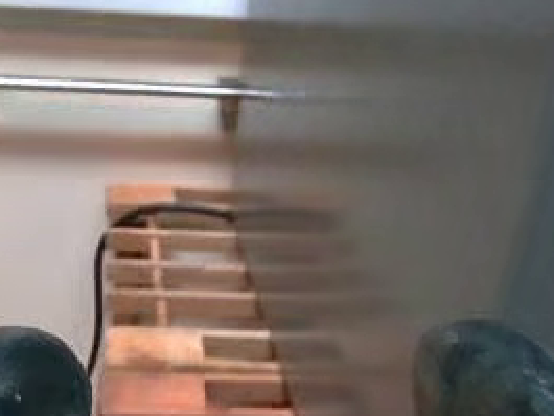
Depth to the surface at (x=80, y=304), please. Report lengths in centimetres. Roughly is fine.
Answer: 65 centimeters
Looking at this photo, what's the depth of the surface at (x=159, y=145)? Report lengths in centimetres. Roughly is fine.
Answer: 62 centimeters
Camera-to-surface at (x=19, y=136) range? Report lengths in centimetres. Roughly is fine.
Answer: 59 centimeters
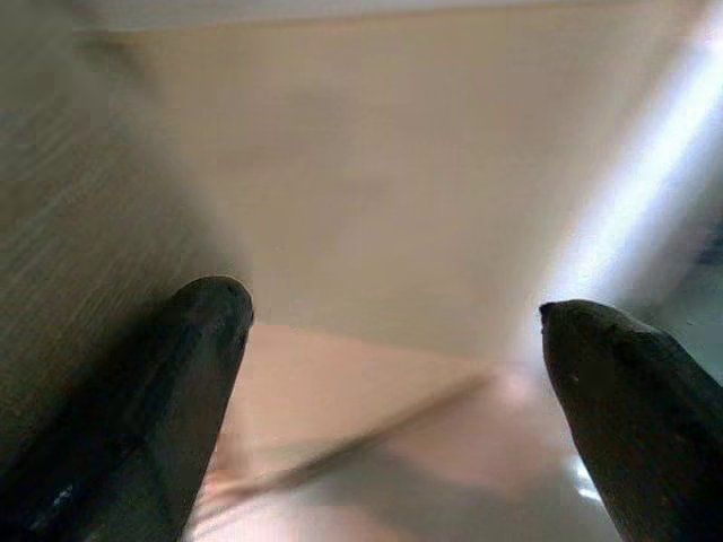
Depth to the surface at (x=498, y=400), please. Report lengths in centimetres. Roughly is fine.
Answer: 87 centimeters
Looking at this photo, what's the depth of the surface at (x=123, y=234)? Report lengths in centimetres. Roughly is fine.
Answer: 9 centimeters
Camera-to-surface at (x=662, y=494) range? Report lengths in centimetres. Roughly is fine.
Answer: 6 centimeters
